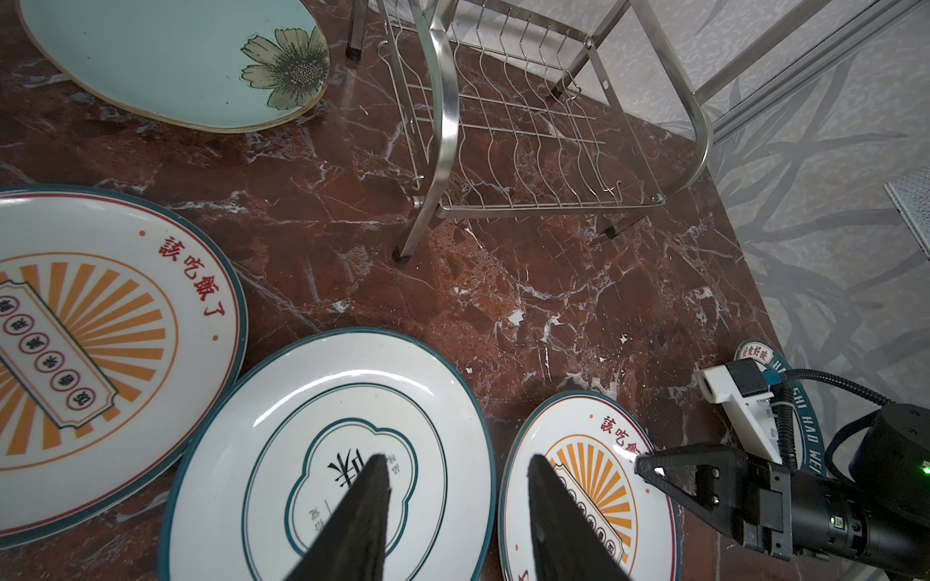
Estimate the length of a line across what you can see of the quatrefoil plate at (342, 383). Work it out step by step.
True size ≈ 19.6 cm
Opposite edges: (187, 454), (493, 454)
Apparent size = 493 - 187 = 306 px
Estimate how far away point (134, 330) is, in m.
0.202
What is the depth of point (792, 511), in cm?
26.4
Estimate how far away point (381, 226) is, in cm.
30.8
